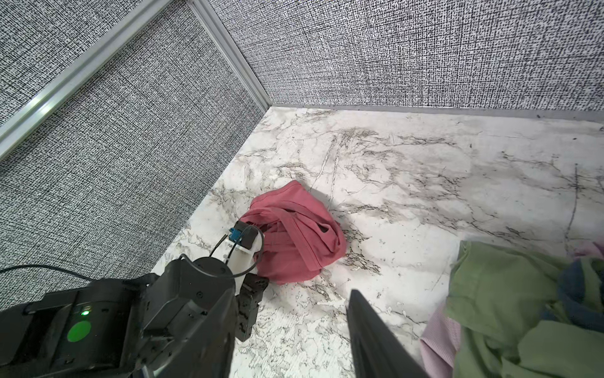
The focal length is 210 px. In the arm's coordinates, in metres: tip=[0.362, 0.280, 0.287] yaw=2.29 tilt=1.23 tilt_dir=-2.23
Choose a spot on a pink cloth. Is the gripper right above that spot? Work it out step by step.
Pink cloth: pixel (441, 337)
Where the gripper would land: (388, 350)
Offset right in the image ≈ 0.063 m
Offset up in the image ≈ 0.006 m
Image right, in the arm's axes = (cos(yaw), sin(yaw)) = (cos(2.29), sin(2.29)) = (-0.659, 0.752)
Image up, in the arm's axes = (-sin(yaw), cos(yaw)) = (-0.752, -0.659)
Move = offset right * image right + offset up * image up = 0.063 * (-0.659, 0.752) + 0.006 * (-0.752, -0.659) = (-0.046, 0.043) m
New position = tip + move = (0.362, 0.280) + (-0.046, 0.043) = (0.316, 0.323) m
Length of the move = sqrt((-0.046)^2 + 0.043^2) = 0.063 m
Lined up (within 0.02 m)? 0.063 >= 0.02, so no
